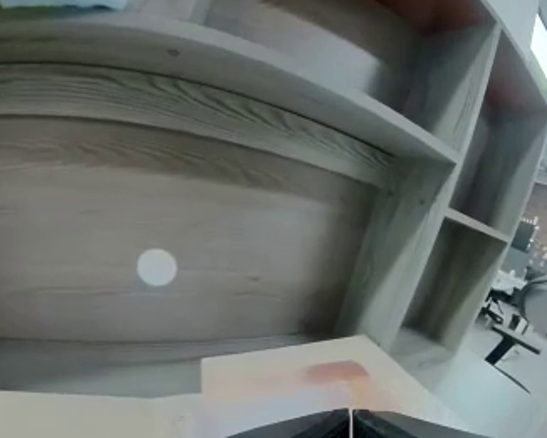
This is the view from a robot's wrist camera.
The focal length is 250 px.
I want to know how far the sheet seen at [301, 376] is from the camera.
0.281 meters
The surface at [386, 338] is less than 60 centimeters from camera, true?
Yep
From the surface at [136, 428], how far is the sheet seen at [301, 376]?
0.197 meters
